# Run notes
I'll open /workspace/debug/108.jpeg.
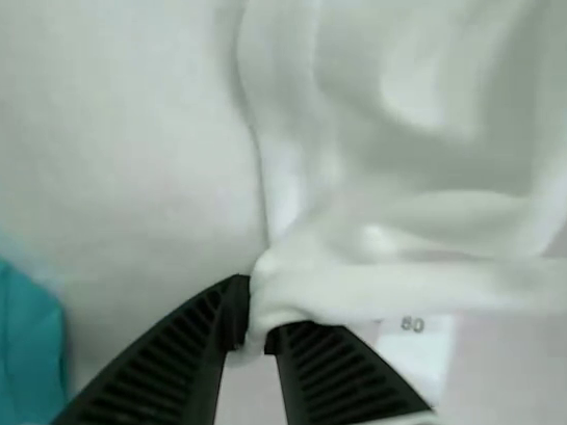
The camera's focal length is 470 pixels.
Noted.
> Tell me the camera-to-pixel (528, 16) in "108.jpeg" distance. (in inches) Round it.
4
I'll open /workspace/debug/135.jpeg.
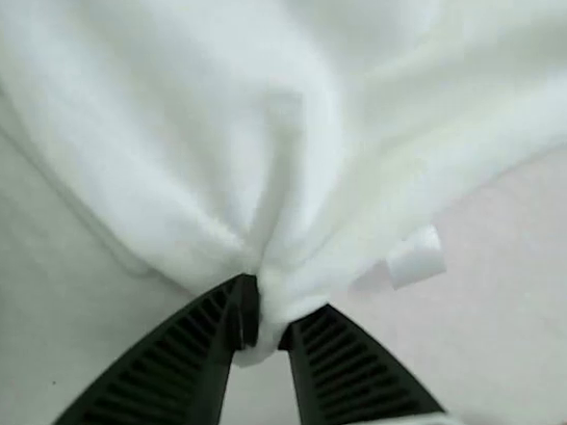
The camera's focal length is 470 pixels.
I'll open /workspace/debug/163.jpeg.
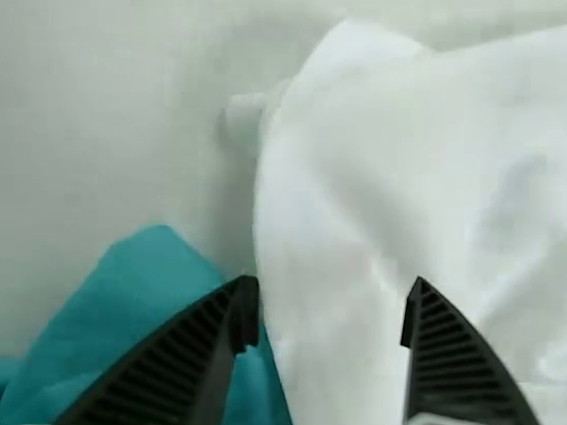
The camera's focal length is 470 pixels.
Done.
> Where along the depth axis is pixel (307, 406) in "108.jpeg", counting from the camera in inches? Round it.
3
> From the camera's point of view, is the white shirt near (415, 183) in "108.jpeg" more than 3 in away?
yes
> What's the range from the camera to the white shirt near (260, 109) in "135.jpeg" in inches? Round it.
6
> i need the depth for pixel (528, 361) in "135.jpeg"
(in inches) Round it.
6
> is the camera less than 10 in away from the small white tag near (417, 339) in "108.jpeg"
yes
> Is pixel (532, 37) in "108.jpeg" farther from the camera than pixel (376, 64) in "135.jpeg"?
no
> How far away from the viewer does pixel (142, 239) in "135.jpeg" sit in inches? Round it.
6
